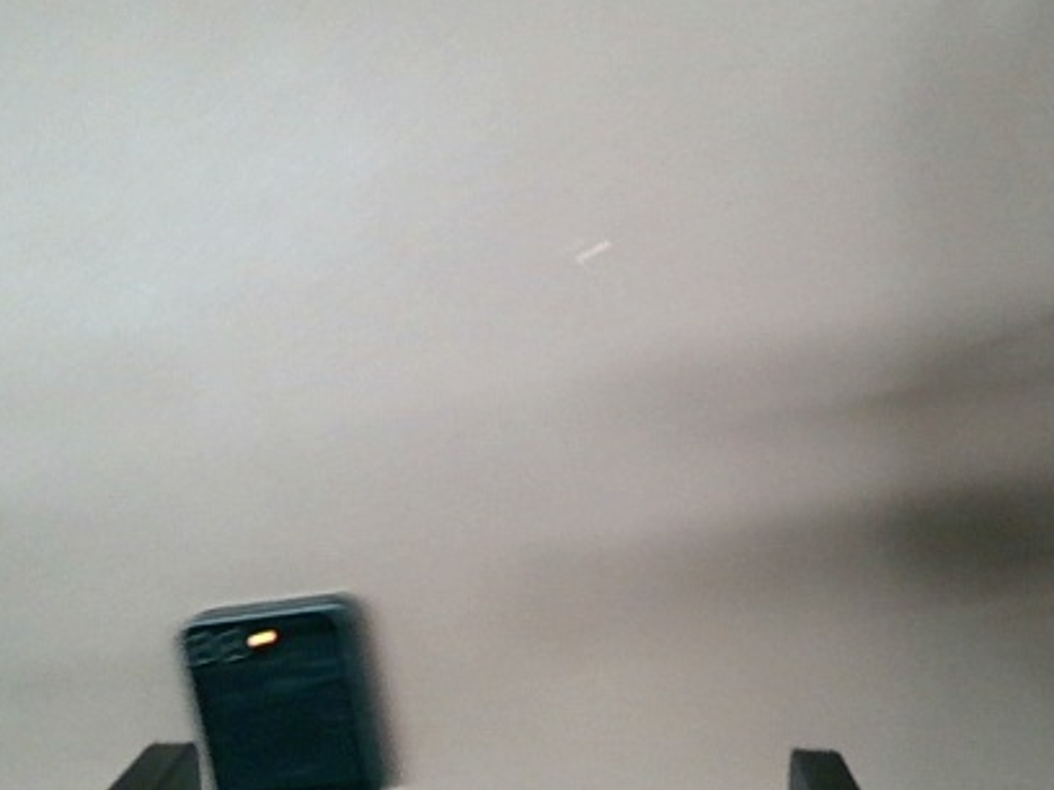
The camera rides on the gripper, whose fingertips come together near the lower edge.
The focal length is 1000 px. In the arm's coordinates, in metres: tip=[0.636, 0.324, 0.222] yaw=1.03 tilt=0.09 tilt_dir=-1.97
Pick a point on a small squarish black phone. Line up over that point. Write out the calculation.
Small squarish black phone: at (285, 706)
Spot straight below the gripper: (585, 492)
Gap right in the picture ≈ -0.124 m
Gap up in the picture ≈ -0.089 m
Picture right, in the arm's axes = (cos(yaw), sin(yaw)) = (cos(1.03), sin(1.03)) = (0.515, 0.857)
Picture up, in the arm's axes = (-sin(yaw), cos(yaw)) = (-0.857, 0.515)
Move = gap right × picture right + gap up × picture up = -0.124 × (0.515, 0.857) + (-0.089) × (-0.857, 0.515) = (0.012, -0.152) m
Target = tip + move = (0.636, 0.324) + (0.012, -0.152) = (0.648, 0.172) m
Distance to move = √(0.012² + (-0.152)²) = 0.152 m
Lined up already (within 0.02 m)? 0.152 ≥ 0.02, so no
